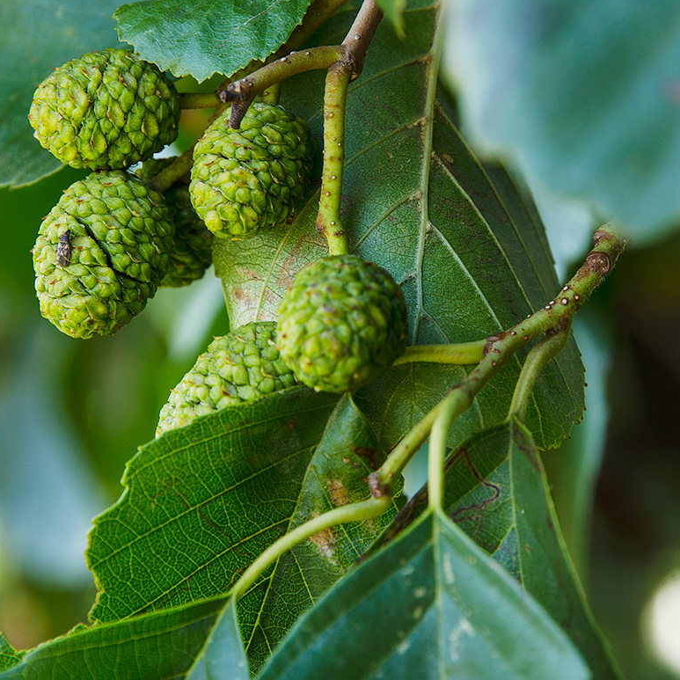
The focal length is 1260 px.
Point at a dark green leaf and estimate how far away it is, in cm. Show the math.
Position in the image: (418, 236)
Edges: (329, 24), (544, 445)
Size in pixels = √((544 − 329)² + (445 − 24)²) = 473 px
Real size ≈ 6.2 cm
Depth = focal length × real size ÷ size in pixels = 1260 × 6.2 ÷ 473 = 16.5 cm
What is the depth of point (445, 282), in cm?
16.0
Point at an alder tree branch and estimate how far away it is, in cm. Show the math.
Position in the image: (457, 404)
Edges: (236, 596), (623, 245)
Size in pixels = √((623 − 236)² + (596 − 245)²) = 522 px
Real size ≈ 6.1 cm
Depth = focal length × real size ÷ size in pixels = 1260 × 6.1 ÷ 522 = 14.7 cm
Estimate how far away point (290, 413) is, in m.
0.150
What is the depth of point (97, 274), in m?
0.156
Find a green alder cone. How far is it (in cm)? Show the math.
Position in the image: (102, 253)
Edges: (66, 332), (135, 178)
Size in pixels = √((135 − 66)² + (332 − 178)²) = 169 px
Real size ≈ 2.1 cm
Depth = focal length × real size ÷ size in pixels = 1260 × 2.1 ÷ 169 = 15.7 cm
